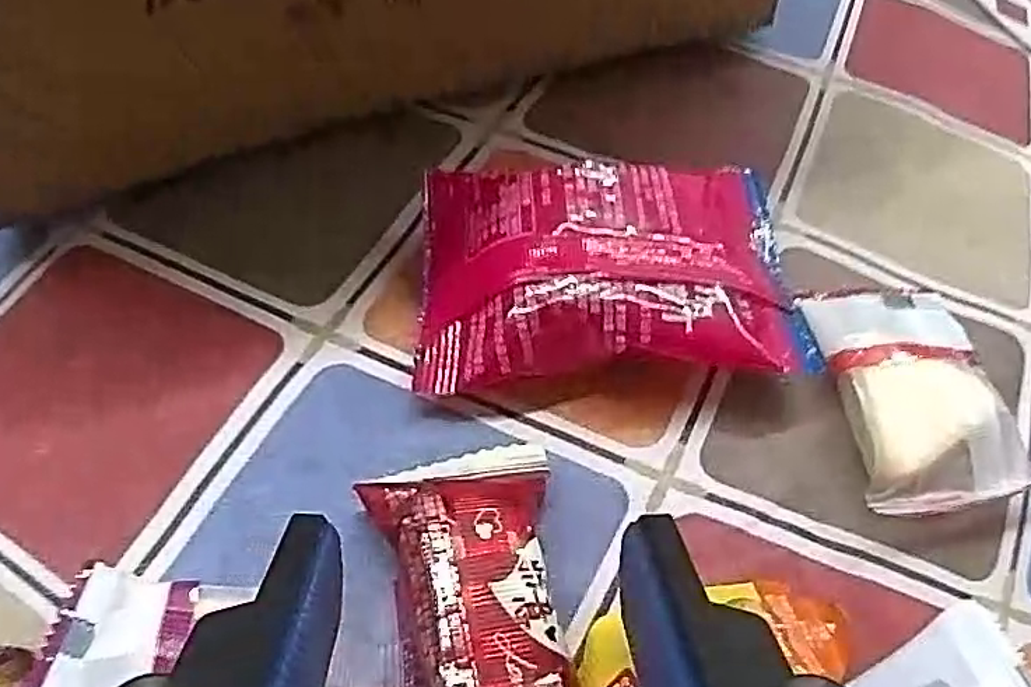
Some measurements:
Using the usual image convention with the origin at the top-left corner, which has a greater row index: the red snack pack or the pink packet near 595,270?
The red snack pack
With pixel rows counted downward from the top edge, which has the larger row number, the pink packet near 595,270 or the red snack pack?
The red snack pack
